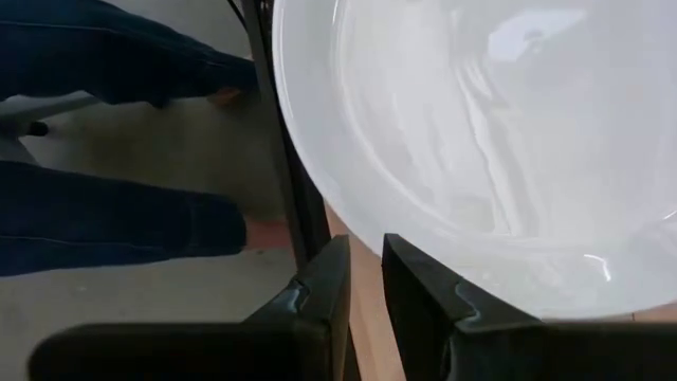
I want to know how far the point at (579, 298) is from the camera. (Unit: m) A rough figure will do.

roughly 0.15 meters

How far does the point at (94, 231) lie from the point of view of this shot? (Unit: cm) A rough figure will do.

roughly 51 centimeters

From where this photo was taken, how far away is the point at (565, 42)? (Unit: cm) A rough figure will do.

roughly 16 centimeters

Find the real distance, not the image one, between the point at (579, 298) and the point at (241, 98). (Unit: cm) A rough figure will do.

roughly 86 centimeters

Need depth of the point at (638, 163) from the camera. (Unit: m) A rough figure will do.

roughly 0.16 meters

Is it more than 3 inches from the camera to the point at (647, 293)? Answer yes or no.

yes

